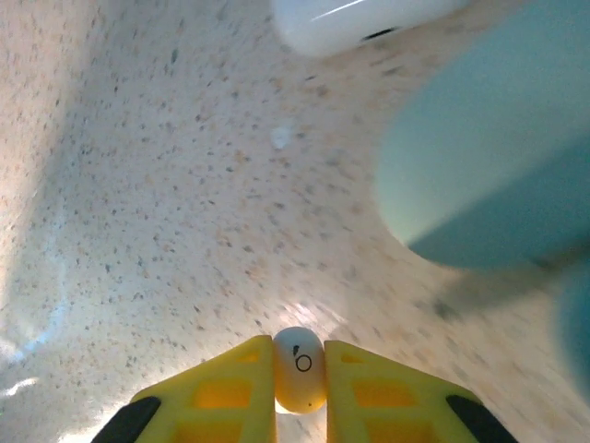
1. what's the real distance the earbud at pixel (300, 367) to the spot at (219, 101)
~0.098 m
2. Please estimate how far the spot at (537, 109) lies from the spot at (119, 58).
~0.171 m
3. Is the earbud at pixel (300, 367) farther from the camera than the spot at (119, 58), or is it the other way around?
The spot at (119, 58)
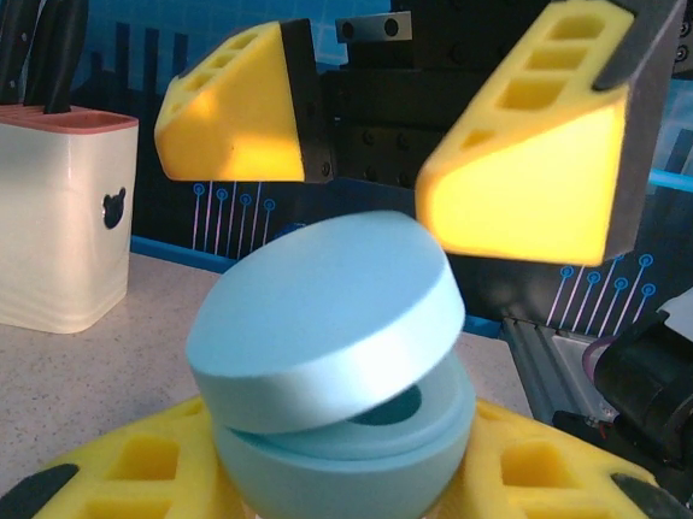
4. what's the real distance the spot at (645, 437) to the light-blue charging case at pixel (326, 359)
~0.376 m
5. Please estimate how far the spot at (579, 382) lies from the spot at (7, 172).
~0.621 m
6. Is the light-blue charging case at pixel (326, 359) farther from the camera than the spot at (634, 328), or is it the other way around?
The spot at (634, 328)
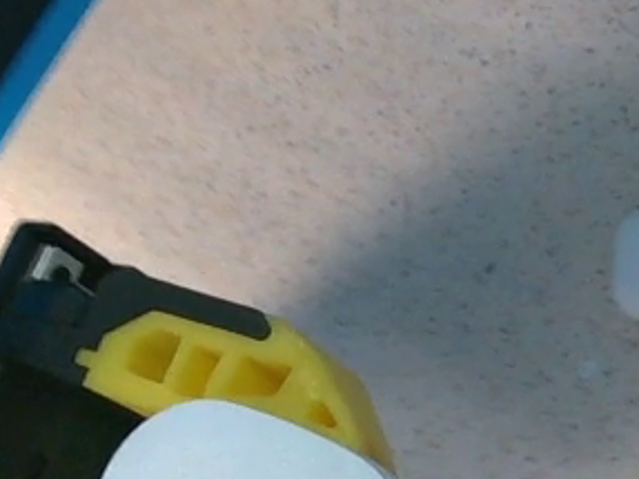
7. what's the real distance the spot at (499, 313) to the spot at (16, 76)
~0.462 m
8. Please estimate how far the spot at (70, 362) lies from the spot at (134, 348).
~0.014 m
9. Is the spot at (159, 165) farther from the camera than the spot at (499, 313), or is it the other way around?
The spot at (159, 165)
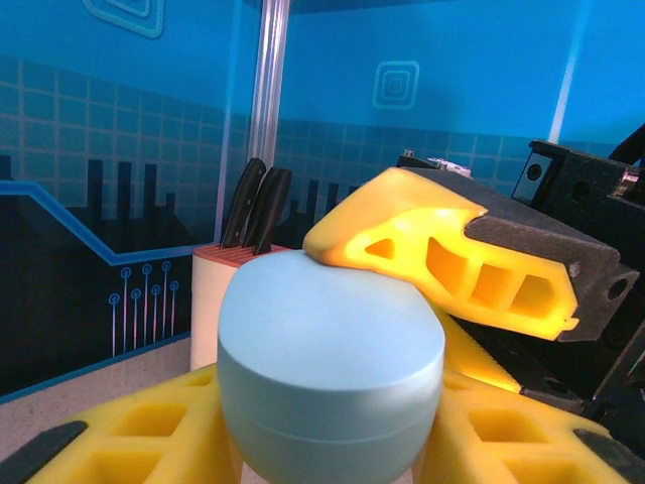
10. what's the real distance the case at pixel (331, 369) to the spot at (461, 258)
~0.045 m
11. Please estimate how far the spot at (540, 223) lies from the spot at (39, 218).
~0.577 m
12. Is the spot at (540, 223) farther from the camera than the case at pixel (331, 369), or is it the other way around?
The spot at (540, 223)
